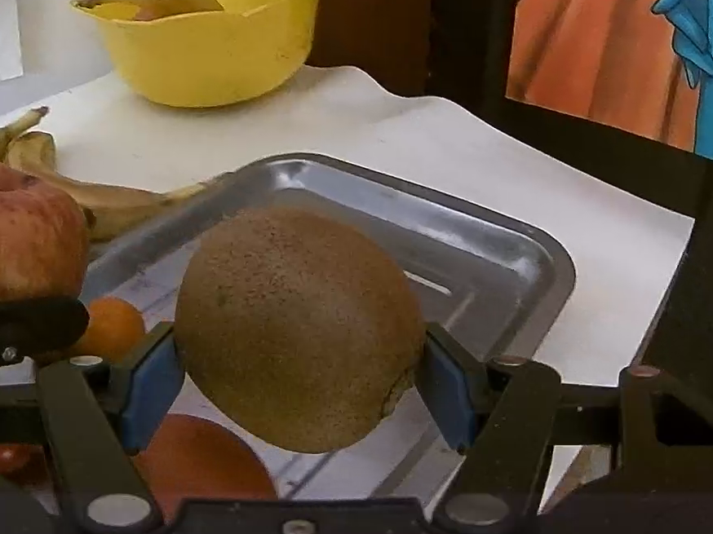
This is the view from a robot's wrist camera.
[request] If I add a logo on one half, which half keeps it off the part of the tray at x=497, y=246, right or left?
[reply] left
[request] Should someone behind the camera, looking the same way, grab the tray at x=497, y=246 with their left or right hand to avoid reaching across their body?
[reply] right
